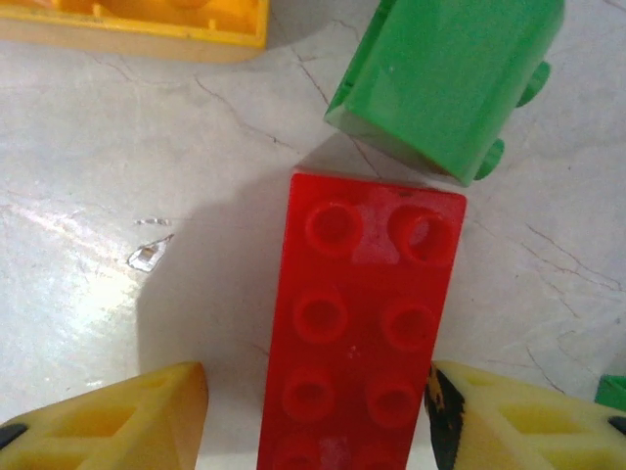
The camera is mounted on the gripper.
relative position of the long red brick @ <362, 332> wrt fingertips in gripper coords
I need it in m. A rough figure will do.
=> right 0.01, then up 0.02, then back 0.01
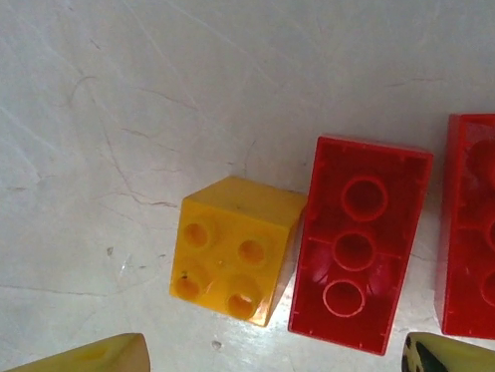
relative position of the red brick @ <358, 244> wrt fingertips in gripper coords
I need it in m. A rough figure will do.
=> right 0.03, then up 0.01, then forward 0.04
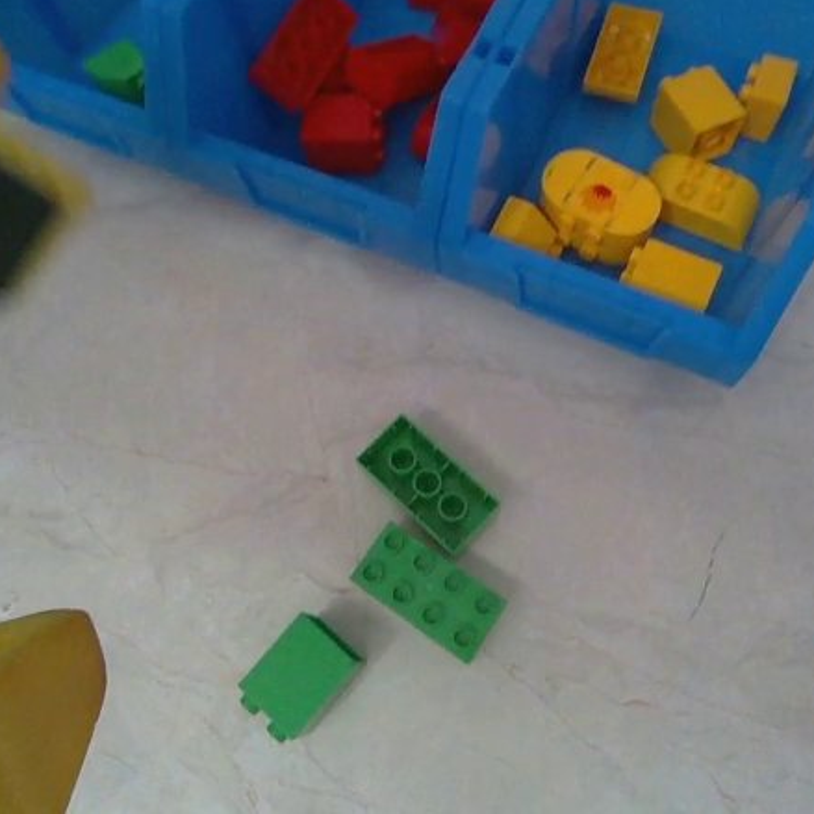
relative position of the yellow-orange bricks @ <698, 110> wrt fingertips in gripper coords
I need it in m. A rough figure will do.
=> right 0.13, then up 0.03, then forward 0.35
